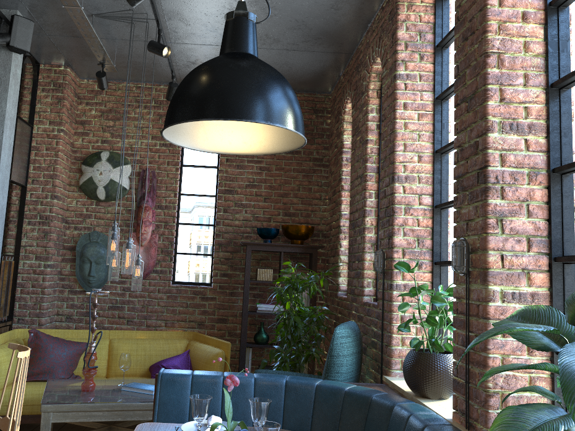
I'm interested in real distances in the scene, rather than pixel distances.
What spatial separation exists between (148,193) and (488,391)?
160 inches

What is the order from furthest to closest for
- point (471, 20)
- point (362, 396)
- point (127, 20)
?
point (127, 20) → point (362, 396) → point (471, 20)

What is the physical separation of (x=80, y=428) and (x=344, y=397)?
9.14ft

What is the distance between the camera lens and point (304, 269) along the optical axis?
5.63m

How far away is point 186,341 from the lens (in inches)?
209

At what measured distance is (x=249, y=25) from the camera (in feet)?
6.44

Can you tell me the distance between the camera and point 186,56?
4930 millimetres

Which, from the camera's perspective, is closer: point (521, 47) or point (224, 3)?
point (521, 47)

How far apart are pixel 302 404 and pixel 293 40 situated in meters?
2.94

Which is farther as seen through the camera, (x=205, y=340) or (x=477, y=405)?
(x=205, y=340)

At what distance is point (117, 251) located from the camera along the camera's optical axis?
3.84 metres

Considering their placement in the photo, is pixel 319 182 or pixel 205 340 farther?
pixel 319 182

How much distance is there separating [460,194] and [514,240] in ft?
1.07

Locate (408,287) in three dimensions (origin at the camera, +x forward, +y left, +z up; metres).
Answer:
(3.34, -0.72, -0.43)

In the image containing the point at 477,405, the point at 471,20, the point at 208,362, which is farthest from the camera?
the point at 208,362

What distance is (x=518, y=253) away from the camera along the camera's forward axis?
217 centimetres

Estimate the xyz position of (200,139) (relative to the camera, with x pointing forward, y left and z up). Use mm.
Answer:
(2170, 350, 307)

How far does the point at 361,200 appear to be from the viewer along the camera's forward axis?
4.23 meters

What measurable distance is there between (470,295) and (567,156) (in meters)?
0.65

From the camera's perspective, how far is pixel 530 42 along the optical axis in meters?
2.25

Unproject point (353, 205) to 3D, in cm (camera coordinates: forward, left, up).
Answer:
(446, -53, 8)

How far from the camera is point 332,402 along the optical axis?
2.87 m

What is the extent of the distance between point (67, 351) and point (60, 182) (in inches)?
64.2
